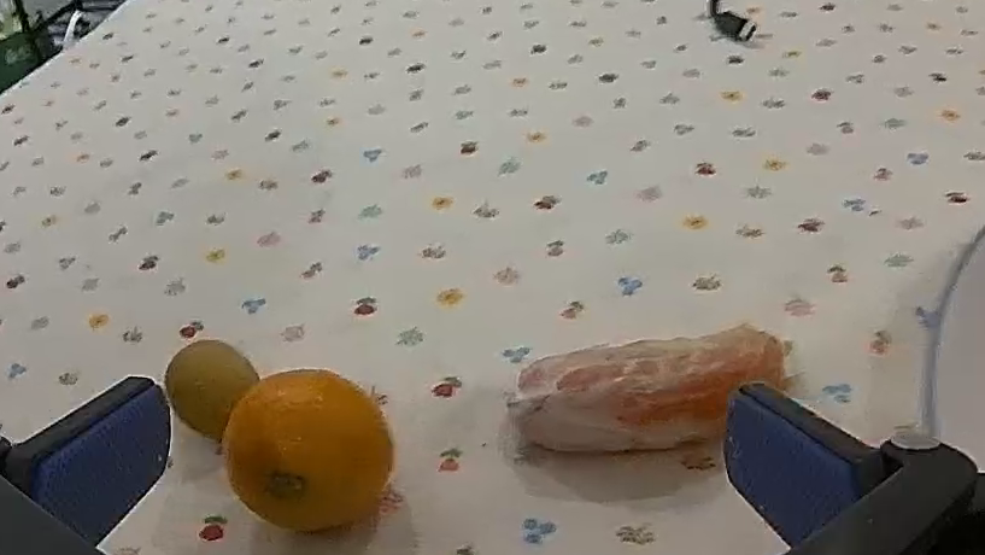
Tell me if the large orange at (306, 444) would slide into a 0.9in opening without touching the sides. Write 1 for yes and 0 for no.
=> 0
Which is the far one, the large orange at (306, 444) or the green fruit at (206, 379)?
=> the green fruit
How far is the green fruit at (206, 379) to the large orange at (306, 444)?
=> 5.1cm
